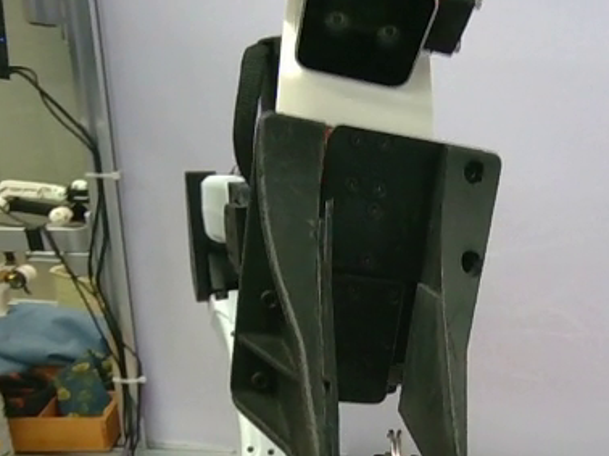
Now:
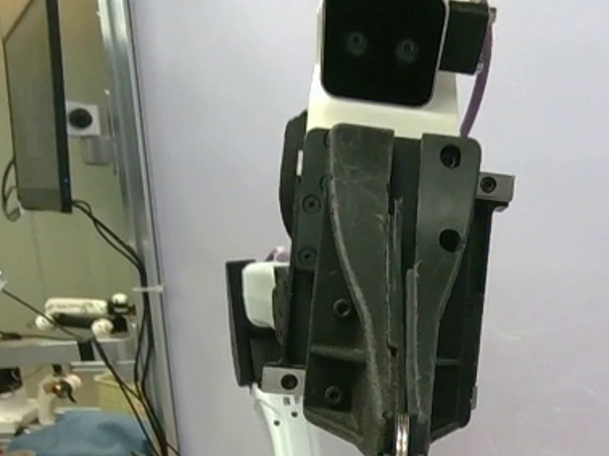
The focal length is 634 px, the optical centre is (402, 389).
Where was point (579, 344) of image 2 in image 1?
[559, 265]
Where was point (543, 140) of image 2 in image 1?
[542, 38]
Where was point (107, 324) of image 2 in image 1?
[66, 213]
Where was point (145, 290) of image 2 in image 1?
[100, 176]
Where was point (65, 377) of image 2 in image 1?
[18, 267]
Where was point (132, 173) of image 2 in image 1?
[84, 39]
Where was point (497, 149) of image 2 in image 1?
[491, 43]
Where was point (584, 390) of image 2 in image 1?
[559, 314]
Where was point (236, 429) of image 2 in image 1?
[197, 332]
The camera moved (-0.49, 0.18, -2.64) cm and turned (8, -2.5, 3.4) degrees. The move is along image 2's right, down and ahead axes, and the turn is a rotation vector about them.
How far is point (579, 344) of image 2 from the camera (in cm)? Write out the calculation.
Same point in image 1: (559, 265)
Lens distortion: small
With the camera's turn undone = (559, 265) rotated by (-8, 2.5, -3.4) degrees = (581, 344)
Disparity in x = 581 − 579 = 2 px, too small to triangulate
Depth by eye ≈ 82.5 cm
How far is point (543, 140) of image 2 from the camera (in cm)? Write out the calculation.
Same point in image 1: (542, 38)
Lens distortion: small
With the camera's turn undone = (542, 38) rotated by (-8, 2.5, -3.4) degrees = (544, 135)
Disparity in y = 135 − 140 = -5 px, too small to triangulate
Depth by eye ≈ 75.2 cm
